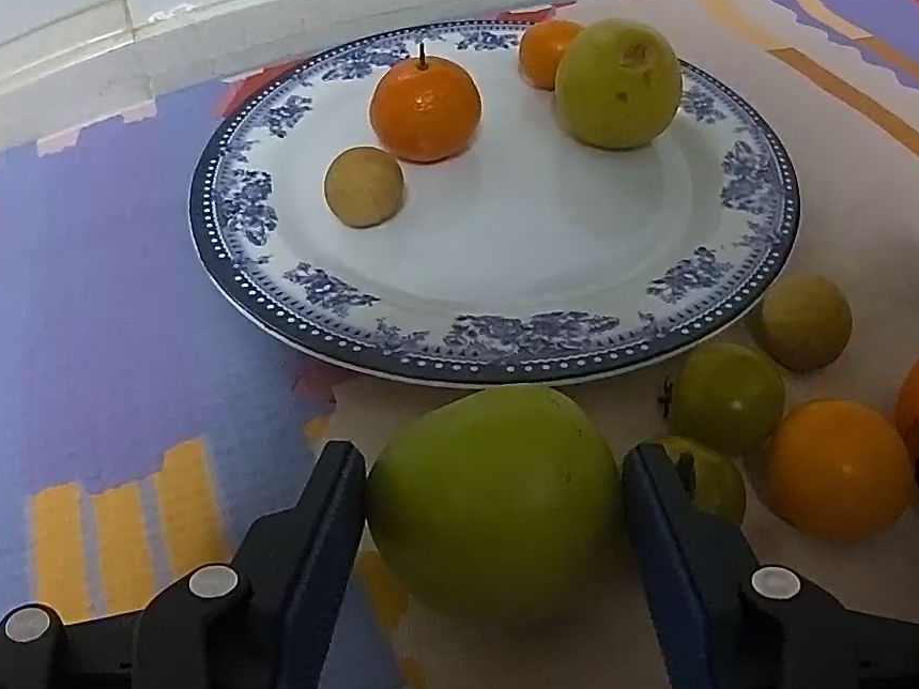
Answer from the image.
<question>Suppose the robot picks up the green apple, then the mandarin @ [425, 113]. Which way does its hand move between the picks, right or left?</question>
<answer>Left.</answer>
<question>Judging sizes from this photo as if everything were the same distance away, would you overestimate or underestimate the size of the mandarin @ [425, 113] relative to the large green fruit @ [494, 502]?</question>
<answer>Underestimate.</answer>
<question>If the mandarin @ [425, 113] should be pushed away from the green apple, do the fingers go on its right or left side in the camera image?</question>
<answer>Right.</answer>
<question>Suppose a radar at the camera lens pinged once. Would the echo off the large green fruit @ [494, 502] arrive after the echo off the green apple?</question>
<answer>No.</answer>
